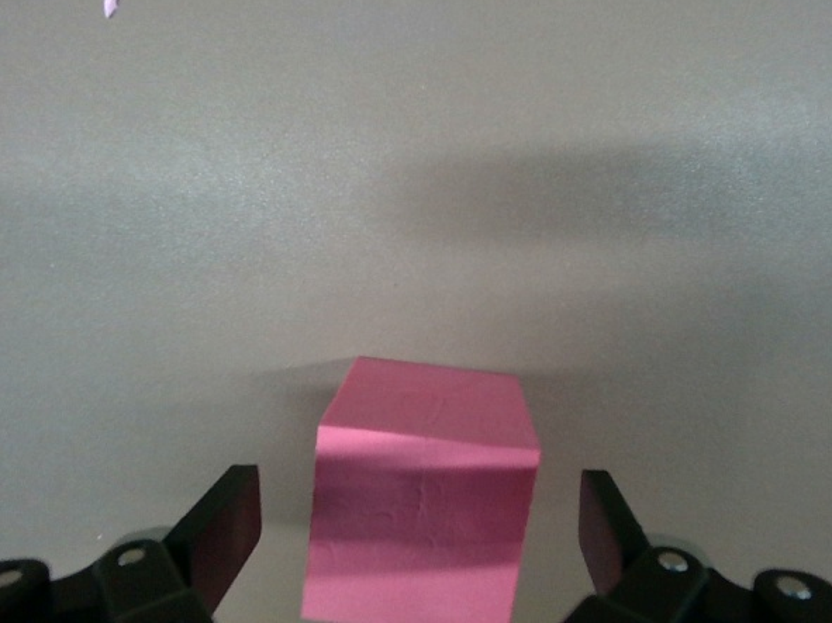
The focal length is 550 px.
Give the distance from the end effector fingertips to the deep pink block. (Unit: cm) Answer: 2.8 centimeters
